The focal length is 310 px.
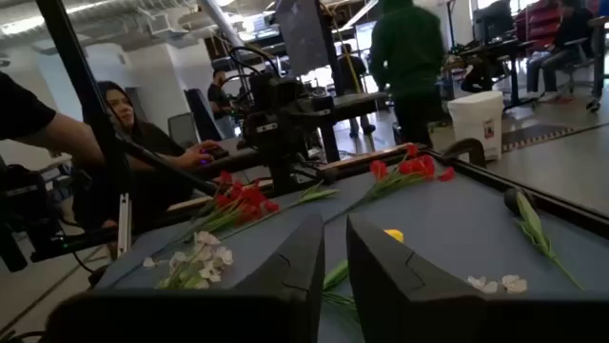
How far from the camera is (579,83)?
4.108 metres

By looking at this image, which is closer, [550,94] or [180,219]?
[180,219]

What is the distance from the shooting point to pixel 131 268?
1.865ft

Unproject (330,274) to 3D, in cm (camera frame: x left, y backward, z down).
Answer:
(-2.9, -38.5, 12.5)

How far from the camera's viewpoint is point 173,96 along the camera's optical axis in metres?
5.159

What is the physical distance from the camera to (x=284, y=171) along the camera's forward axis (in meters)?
0.764

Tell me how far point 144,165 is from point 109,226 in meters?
0.198

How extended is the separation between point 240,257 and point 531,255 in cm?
40.8

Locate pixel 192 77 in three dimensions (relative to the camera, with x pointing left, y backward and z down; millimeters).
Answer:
(1928, -5192, -1616)

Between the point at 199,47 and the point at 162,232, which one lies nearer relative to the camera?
the point at 162,232

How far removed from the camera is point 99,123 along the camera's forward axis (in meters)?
0.681

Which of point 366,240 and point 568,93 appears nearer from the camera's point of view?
point 366,240

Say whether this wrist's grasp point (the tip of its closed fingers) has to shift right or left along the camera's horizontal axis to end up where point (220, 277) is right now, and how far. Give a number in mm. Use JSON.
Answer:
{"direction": "left", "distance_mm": 136}

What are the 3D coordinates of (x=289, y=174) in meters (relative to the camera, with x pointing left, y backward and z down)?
(0.044, -0.768, 0.002)

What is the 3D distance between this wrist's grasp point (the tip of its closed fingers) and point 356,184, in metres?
0.609

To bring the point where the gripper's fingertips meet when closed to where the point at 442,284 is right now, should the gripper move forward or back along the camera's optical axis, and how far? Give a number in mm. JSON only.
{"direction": "back", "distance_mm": 49}

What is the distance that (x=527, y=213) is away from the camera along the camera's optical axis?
0.391 metres

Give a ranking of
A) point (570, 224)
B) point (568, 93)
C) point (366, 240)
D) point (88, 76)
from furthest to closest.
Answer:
point (568, 93) → point (88, 76) → point (570, 224) → point (366, 240)

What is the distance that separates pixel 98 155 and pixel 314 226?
0.844 m

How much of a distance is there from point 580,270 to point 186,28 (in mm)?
5681

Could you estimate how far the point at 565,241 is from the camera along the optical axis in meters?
0.362

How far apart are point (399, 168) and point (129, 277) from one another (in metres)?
0.563

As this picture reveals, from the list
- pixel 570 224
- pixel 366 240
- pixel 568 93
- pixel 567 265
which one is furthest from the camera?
pixel 568 93

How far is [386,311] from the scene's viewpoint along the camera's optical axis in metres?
0.068

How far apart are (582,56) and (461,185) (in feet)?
15.212

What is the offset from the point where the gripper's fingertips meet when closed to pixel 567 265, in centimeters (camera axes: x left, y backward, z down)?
(-26.6, -21.7, 7.9)

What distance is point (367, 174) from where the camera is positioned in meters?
0.756
